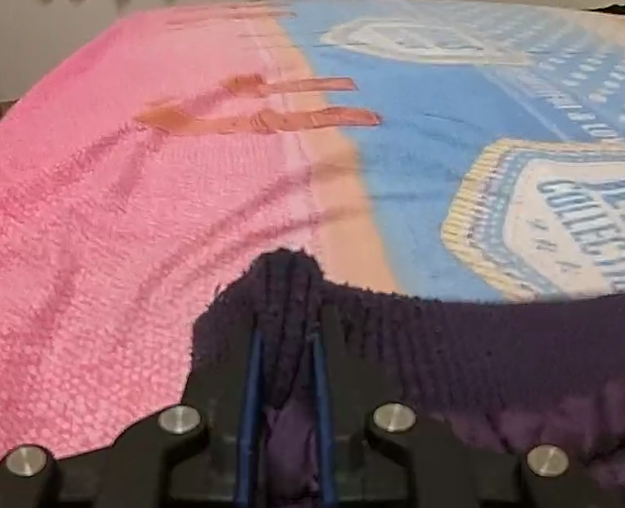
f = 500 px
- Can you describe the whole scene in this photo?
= A gripper with dark jaws and blue inner edges is holding the ribbed edge of a dark purple piece of fabric. Behind it, a large cloth in pink, orange and blue is spread out, with printed lettering and badge shapes on the blue part. A plain pale wall shows at the top left.
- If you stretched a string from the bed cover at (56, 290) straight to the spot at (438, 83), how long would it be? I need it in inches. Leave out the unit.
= 21.3
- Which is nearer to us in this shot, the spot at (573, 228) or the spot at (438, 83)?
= spot at (573, 228)
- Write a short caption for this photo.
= A gripper pinches the ribbed edge of a dark purple fabric item over a colourful printed cloth.
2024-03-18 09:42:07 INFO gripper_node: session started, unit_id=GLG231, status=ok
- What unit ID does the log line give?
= The unit ID in the log line is GLG231.
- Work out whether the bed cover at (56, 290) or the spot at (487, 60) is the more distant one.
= spot at (487, 60)
